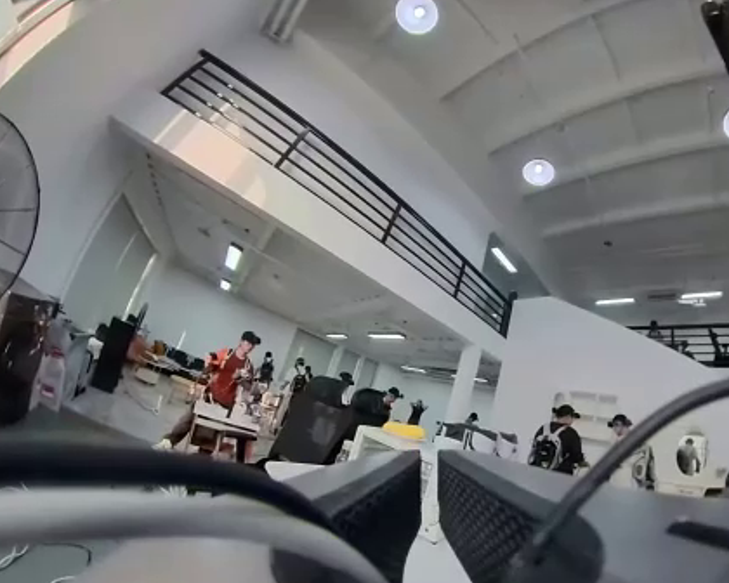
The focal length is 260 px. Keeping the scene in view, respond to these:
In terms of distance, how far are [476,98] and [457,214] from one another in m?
2.07

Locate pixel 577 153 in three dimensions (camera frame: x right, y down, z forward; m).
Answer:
(3.556, -2.587, 3.374)

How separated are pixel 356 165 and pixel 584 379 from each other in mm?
4296

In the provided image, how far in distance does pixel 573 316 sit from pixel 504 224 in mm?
2264

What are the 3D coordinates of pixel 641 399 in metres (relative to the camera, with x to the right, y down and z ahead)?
(3.372, 1.315, 1.912)

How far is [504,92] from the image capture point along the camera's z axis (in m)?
3.33

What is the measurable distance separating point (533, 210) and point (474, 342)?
11.156 ft

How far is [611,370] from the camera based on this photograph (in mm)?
2413

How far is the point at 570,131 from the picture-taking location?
317.5cm

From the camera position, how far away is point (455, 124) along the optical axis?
13.567 ft

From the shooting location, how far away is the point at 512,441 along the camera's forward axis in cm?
294.7

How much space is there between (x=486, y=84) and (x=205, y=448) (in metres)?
5.99

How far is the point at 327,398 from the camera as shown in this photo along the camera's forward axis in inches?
64.30

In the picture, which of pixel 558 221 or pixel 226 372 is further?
pixel 558 221

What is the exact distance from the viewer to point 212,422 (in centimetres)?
196.8

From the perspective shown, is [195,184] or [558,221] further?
[558,221]

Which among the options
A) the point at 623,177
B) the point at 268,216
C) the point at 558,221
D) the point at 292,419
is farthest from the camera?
the point at 558,221

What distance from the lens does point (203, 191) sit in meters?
3.06

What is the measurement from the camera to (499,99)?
3461mm

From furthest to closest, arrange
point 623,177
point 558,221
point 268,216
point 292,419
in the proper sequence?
point 558,221, point 623,177, point 268,216, point 292,419

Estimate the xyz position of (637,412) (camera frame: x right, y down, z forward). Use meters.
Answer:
(3.292, 1.459, 1.879)

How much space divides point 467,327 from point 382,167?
105.90 inches
